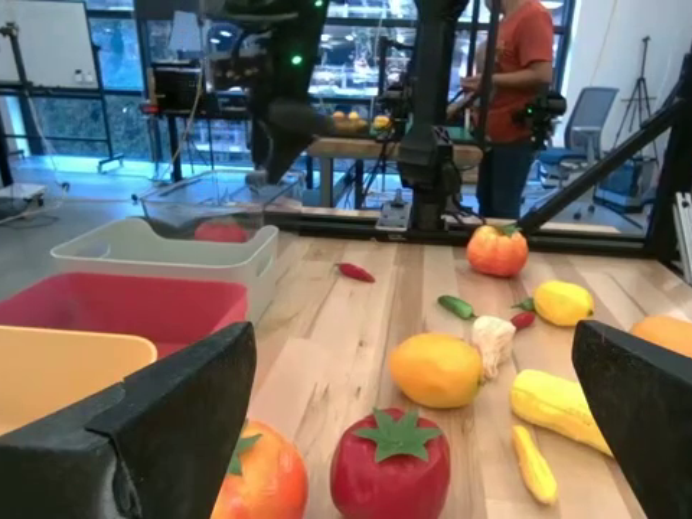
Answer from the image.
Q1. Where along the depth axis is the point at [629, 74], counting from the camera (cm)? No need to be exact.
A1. 376 cm

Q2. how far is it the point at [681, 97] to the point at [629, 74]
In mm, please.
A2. 3907 mm

